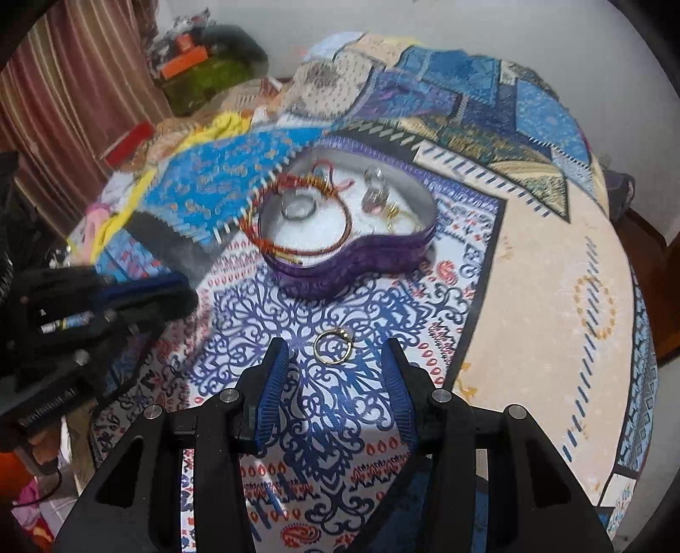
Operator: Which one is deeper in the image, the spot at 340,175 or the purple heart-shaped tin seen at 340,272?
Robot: The spot at 340,175, I'd say.
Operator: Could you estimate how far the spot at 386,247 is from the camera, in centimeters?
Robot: 13.0cm or so.
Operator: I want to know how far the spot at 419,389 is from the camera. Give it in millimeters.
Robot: Depth: 81mm.
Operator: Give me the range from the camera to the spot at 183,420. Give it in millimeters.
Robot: 66mm.
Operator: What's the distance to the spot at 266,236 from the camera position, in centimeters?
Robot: Maybe 13.3cm.
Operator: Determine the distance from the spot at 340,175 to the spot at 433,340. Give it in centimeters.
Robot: I get 11.7cm.
